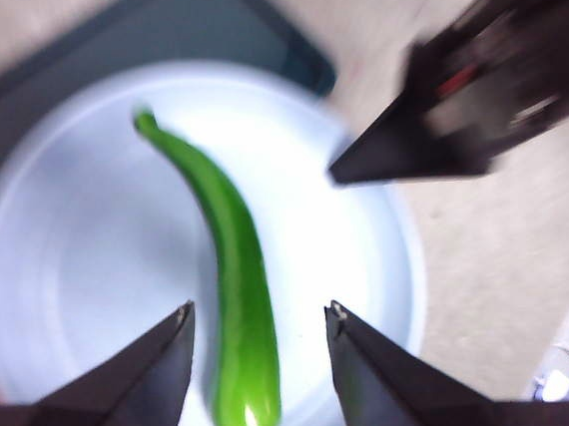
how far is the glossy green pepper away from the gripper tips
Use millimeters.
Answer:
Approx. 108 mm
